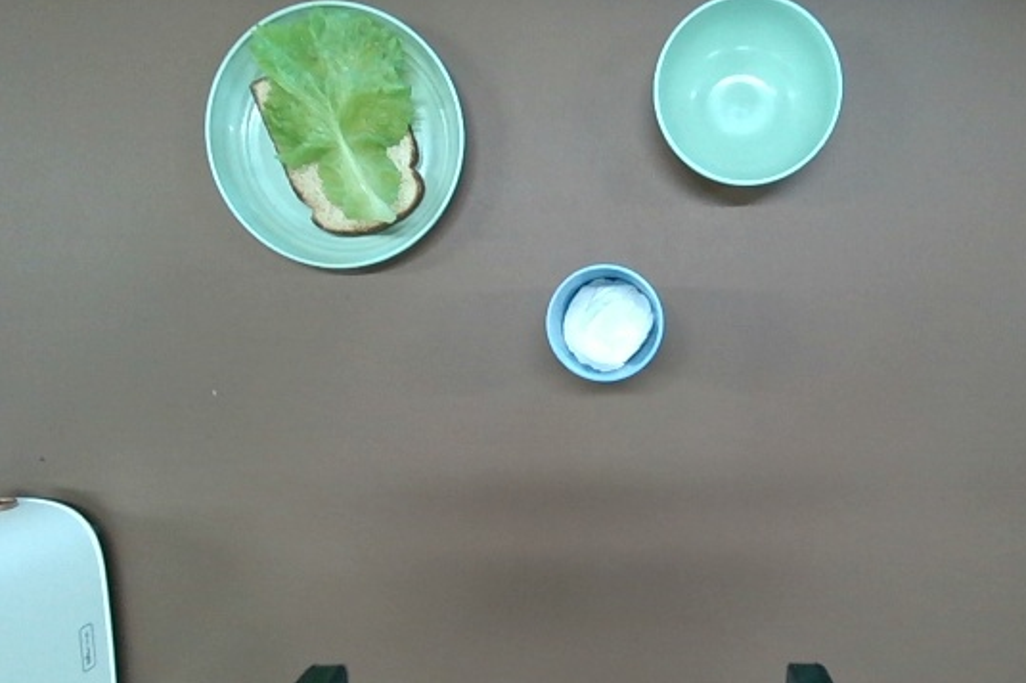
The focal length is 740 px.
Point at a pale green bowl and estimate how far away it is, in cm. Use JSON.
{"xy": [749, 87], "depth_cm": 56.7}
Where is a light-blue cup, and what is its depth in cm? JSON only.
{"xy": [596, 272], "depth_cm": 52.7}
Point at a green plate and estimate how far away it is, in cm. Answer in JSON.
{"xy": [247, 171], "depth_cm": 57.8}
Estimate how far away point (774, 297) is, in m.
0.599
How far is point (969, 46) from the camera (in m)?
0.574
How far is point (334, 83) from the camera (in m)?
0.548
